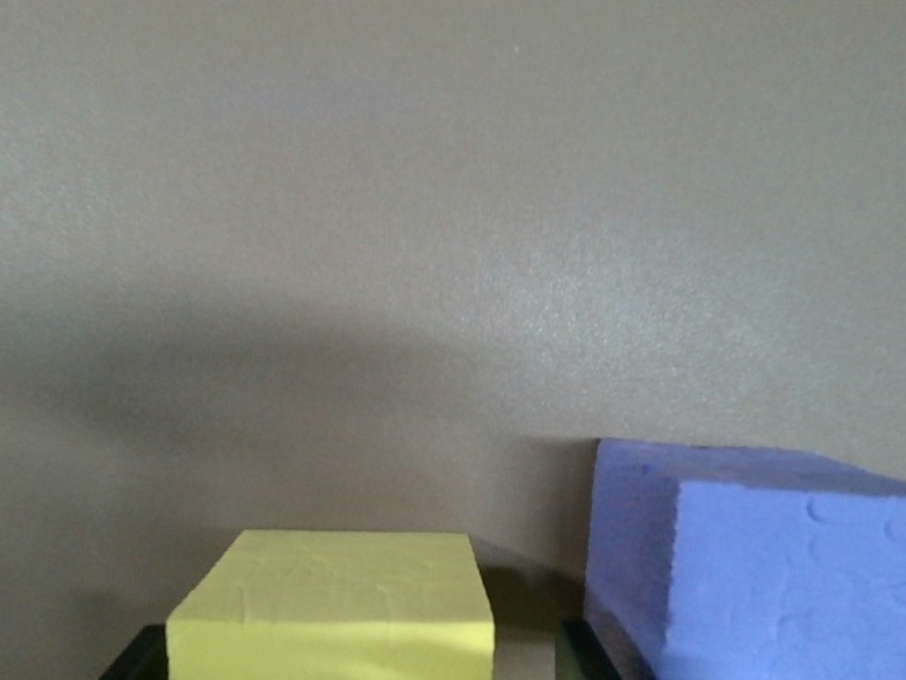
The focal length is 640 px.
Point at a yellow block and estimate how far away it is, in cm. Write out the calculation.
Position in the image: (331, 652)
Opposite edges: (169, 662), (491, 662)
Size in the image = 491 - 169 = 322 px
True size ≈ 6.0 cm
Depth = focal length * true size / size in the image = 640 * 6.0 / 322 = 11.9 cm
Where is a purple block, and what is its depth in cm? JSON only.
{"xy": [761, 579], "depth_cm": 12.0}
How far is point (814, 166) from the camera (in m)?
0.171
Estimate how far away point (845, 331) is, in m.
0.174
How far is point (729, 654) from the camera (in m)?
0.121
